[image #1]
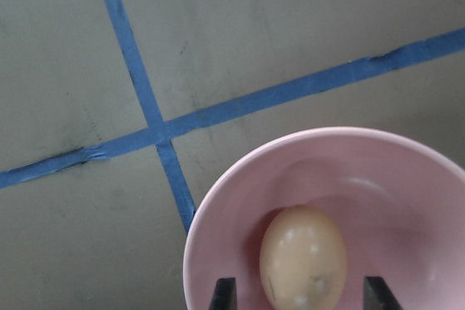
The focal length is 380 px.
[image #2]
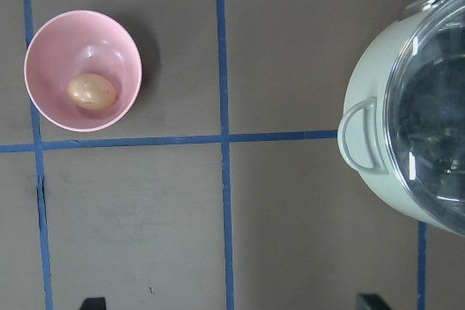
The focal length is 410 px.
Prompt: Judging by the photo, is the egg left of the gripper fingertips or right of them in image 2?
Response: left

